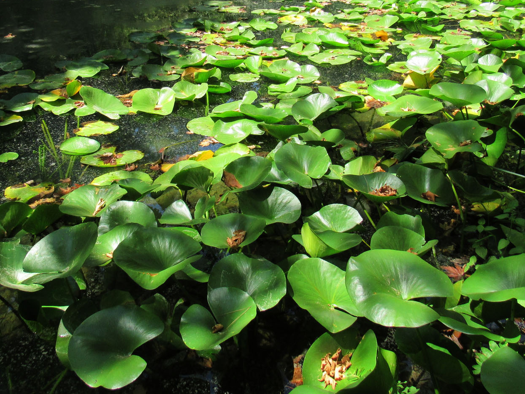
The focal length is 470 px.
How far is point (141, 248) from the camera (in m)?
1.121
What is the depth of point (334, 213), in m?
1.303
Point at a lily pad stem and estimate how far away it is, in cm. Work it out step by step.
Pixel: (456, 199)
Endpoints: (447, 172), (464, 224)
Span in the image = √((464 − 447)² + (224 − 172)²) = 55 px
Real span ≈ 15.9 cm
Depth = focal length × real span / span in the image = 470 × 15.9 / 55 = 135.9 cm
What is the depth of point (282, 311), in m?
1.206
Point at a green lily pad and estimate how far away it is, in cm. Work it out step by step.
Pixel: (395, 287)
Endpoints: (345, 275), (450, 296)
Span in the image = √((450 − 345)² + (296 − 275)²) = 107 px
Real span ≈ 22.3 cm
Depth = focal length × real span / span in the image = 470 × 22.3 / 107 = 98.0 cm
